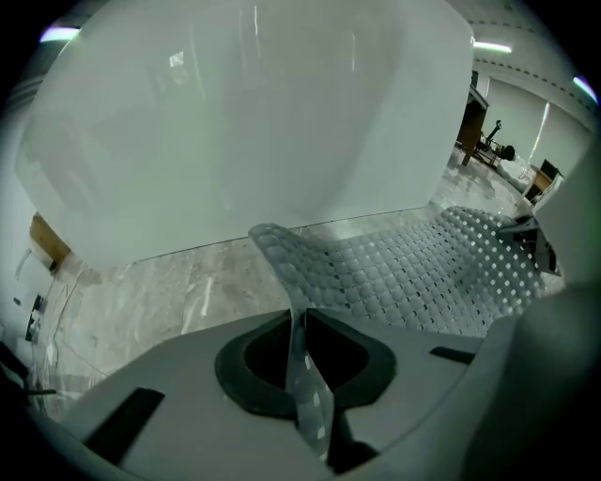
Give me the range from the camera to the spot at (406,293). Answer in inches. 8.4 in
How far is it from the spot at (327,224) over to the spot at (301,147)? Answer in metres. 0.189 m
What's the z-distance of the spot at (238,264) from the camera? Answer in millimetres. 282 mm
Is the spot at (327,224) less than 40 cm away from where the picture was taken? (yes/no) Yes
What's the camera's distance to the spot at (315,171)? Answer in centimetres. 24.5 cm
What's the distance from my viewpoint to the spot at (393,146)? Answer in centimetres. 22.5 cm
